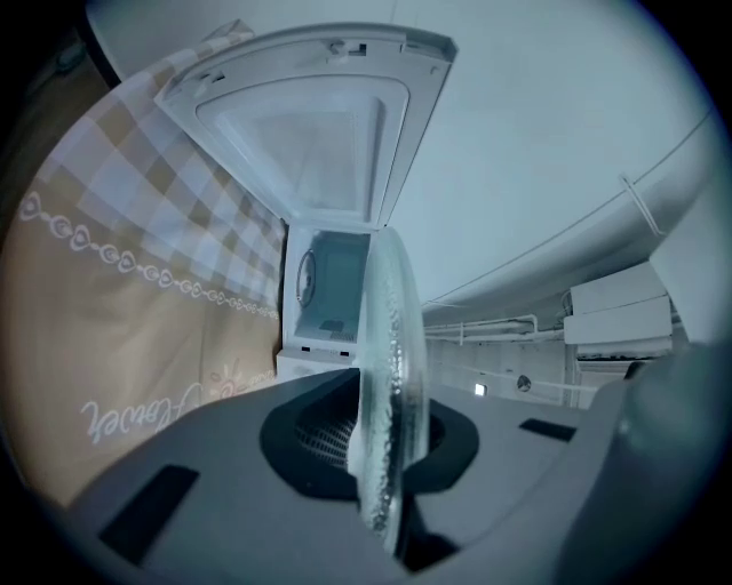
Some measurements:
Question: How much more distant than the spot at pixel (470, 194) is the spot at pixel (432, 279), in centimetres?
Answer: roughly 108.9 centimeters

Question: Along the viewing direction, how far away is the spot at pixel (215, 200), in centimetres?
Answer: roughly 17.0 centimeters

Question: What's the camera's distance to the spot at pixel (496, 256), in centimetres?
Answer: roughly 111.4 centimeters

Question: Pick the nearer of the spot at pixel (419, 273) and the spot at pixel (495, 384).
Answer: the spot at pixel (419, 273)

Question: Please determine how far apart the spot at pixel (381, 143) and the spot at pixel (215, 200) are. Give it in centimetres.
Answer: roughly 21.7 centimeters

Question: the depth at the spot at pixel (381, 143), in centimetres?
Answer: roughly 13.7 centimeters

